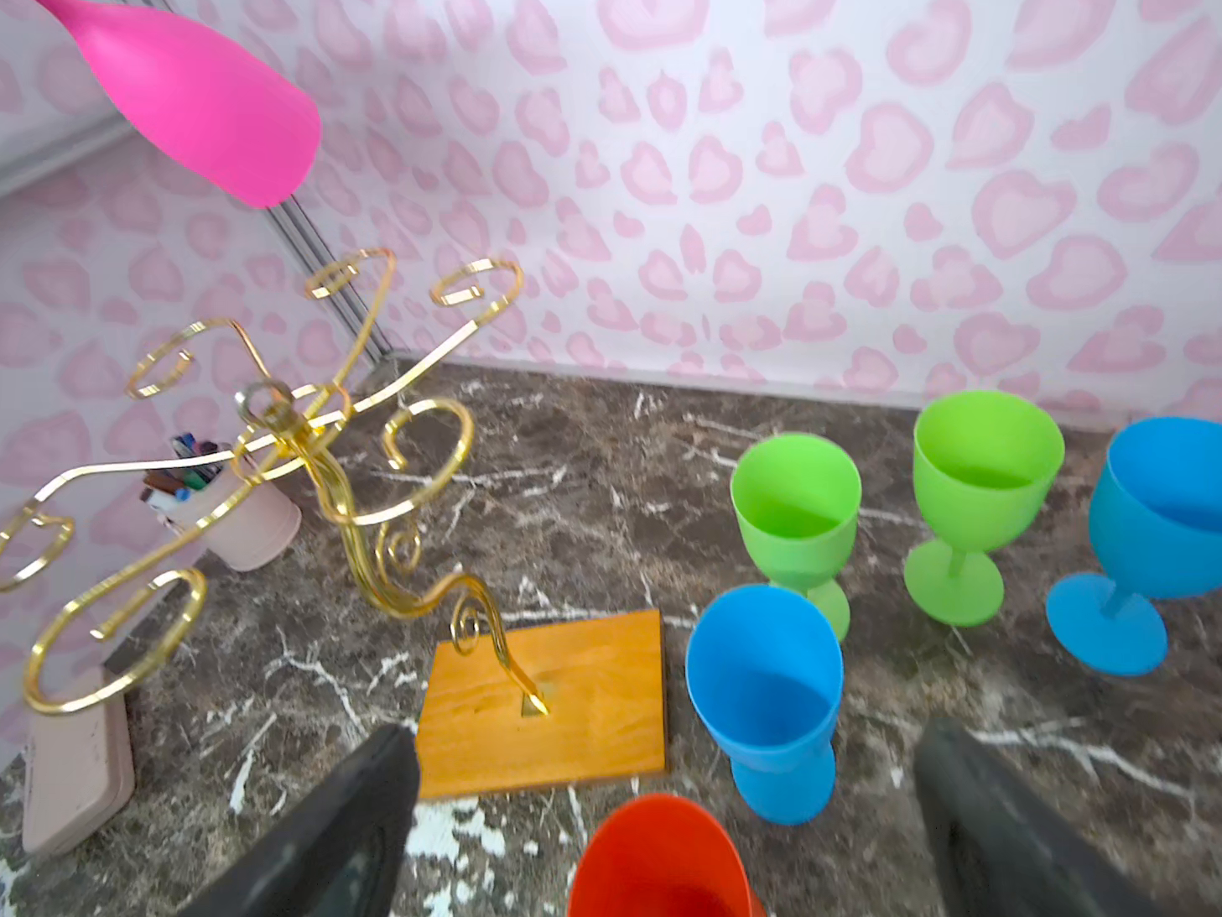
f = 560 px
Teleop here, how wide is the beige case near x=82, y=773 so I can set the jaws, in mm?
99
